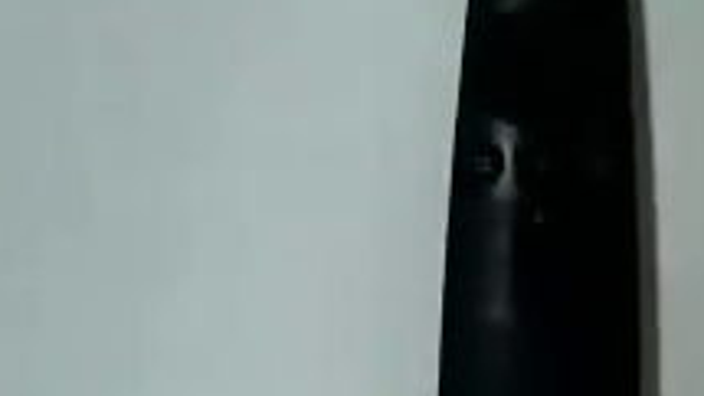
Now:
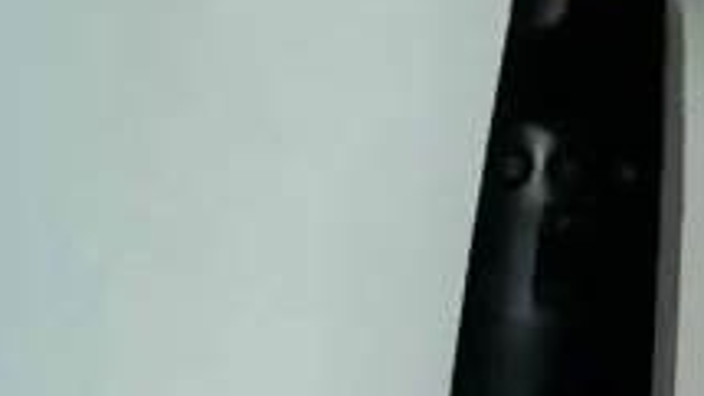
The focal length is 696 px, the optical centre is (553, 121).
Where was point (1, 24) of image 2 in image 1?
out of view
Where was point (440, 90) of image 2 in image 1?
[689, 71]
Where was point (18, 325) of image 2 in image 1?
[196, 342]
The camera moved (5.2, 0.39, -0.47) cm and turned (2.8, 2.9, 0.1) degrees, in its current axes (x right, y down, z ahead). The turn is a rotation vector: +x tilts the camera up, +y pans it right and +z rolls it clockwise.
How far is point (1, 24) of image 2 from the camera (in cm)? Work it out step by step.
Same point in image 1: out of view, so can't triangulate
Estimated depth ~ 18.5 cm
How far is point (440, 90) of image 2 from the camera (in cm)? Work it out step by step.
Same point in image 1: (689, 71)
Lens distortion: small
Corrected for the turn = (689, 71) rotated by (-2.8, -2.9, -0.1) degrees = (652, 105)
Shift in x = 652 - 440 = 212 px
Pixels from centre = 652 - 553 = 99 px
Depth = (focal length * move right - pixels from centre * move ahead) / shift = (696 * 5.2 - 99 * (-0.47)) / 212 = (3619.2 - (-46.53)) / 212 = 3665.73 / 212 = 17.3 cm
